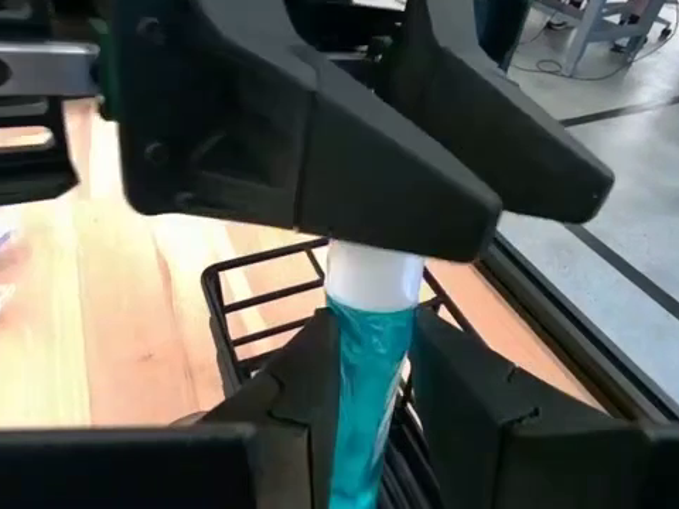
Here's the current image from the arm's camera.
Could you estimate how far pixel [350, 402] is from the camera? 0.10m
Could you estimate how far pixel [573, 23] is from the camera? 2.94m
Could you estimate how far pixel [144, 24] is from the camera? 0.09m
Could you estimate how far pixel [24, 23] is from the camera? 0.10m
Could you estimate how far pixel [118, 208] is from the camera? 0.32m
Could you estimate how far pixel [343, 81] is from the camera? 0.08m
